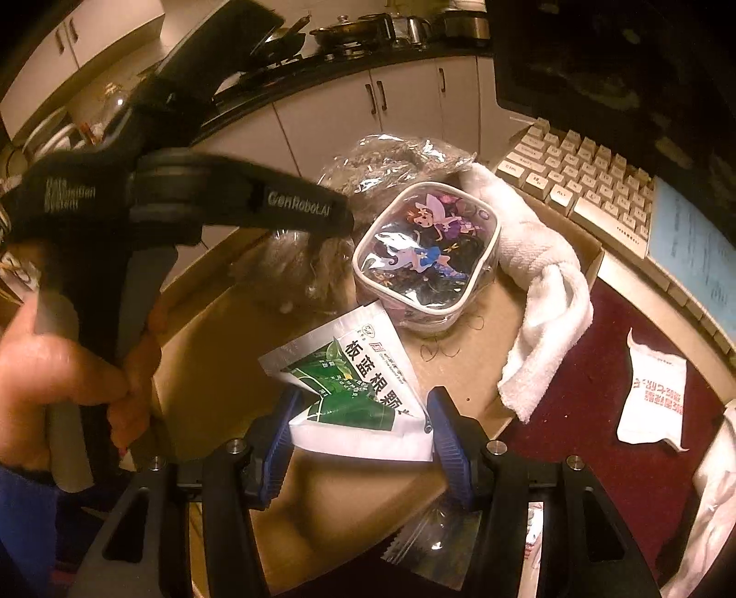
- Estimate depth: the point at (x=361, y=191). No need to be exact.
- Roughly 17 cm
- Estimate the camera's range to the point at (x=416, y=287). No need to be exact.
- Roughly 14 cm
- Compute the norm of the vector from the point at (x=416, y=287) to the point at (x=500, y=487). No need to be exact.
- Roughly 11 cm
